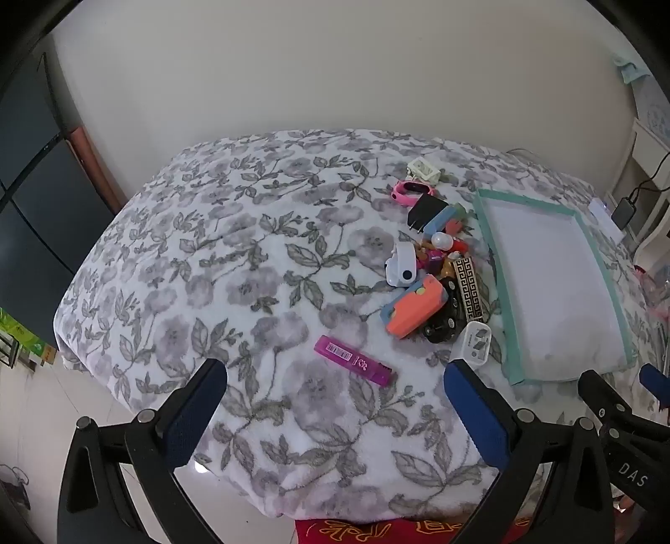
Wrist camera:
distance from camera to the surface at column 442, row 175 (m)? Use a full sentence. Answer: Measured from the camera, the surface at column 442, row 175 is 0.398 m away.
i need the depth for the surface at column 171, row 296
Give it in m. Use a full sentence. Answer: The surface at column 171, row 296 appears at a camera distance of 0.322 m.
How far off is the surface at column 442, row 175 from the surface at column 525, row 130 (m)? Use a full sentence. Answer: The actual distance between the surface at column 525, row 130 and the surface at column 442, row 175 is close to 0.327 m.
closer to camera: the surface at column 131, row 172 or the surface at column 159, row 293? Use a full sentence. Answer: In the depth comparison of the surface at column 131, row 172 and the surface at column 159, row 293, the closer one is the surface at column 159, row 293.
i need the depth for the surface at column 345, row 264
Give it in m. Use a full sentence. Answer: The depth of the surface at column 345, row 264 is 0.319 m.
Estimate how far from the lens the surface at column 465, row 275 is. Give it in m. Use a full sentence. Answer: From the viewpoint of this photo, the surface at column 465, row 275 is 0.242 m away.
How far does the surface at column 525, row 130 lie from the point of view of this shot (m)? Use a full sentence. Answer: From the lens, the surface at column 525, row 130 is about 0.402 m away.
